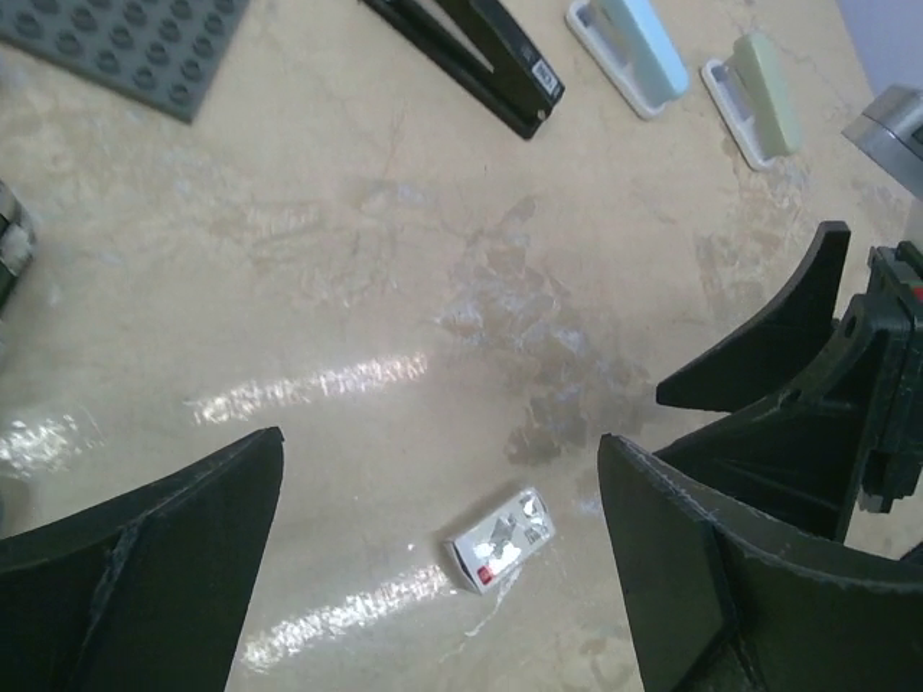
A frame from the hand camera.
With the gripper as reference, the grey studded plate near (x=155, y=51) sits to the left.
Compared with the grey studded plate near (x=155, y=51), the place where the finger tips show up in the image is lower.
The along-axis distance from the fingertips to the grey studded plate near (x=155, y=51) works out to 8.4 inches.
